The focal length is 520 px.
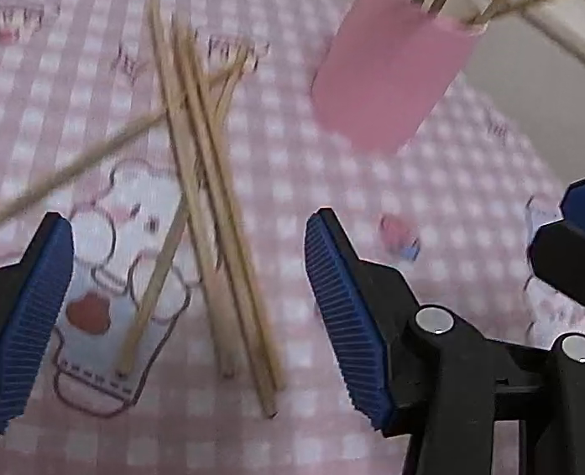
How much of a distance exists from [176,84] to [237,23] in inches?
3.67

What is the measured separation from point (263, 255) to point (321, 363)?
0.065 metres

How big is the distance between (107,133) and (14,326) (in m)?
0.214

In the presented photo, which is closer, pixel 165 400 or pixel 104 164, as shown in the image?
pixel 165 400

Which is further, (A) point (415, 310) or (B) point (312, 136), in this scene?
(B) point (312, 136)

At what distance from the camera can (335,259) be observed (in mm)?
107

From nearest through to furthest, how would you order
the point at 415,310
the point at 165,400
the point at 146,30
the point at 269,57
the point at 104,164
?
the point at 415,310, the point at 165,400, the point at 104,164, the point at 146,30, the point at 269,57

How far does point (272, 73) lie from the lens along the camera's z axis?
34.9cm

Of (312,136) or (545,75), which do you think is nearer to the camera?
(312,136)

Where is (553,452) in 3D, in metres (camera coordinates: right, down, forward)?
(0.039, 0.034, 0.065)

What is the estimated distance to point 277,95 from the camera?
338 millimetres

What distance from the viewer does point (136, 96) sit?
0.293 metres

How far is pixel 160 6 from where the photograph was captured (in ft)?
1.135

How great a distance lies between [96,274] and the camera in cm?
23.0

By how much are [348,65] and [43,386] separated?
0.246 metres

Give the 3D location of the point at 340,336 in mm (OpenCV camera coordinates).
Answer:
(10, 20, 101)

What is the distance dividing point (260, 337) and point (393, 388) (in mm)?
172

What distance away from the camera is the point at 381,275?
0.101 meters

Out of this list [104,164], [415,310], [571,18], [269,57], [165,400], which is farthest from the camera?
[571,18]

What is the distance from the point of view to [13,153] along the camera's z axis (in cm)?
24.0

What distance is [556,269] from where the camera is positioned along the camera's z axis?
135mm

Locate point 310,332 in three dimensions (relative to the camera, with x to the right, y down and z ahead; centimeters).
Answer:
(1.0, 4.8, 25.8)

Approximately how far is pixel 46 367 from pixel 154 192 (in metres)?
0.109
